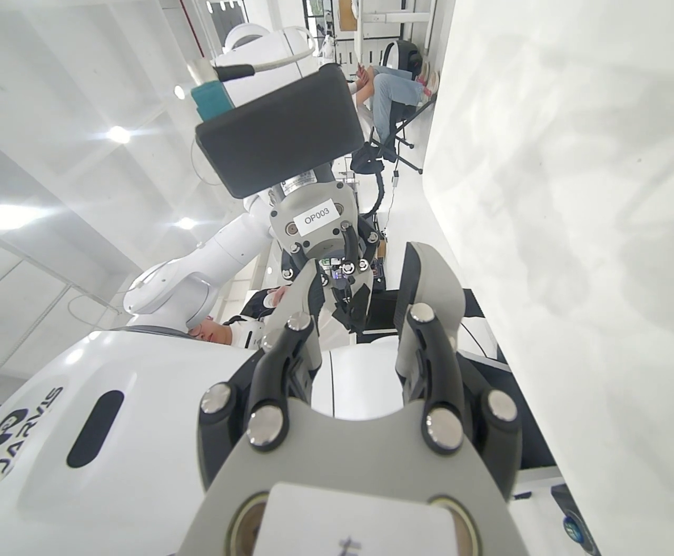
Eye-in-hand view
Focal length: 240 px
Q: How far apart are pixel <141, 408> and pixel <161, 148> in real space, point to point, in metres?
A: Approximately 5.600m.
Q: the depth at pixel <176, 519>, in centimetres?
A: Around 25.8cm.
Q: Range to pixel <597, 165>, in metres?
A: Maybe 0.165m.
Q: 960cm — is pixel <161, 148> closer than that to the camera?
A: Yes.
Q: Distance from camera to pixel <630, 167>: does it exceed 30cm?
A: No.
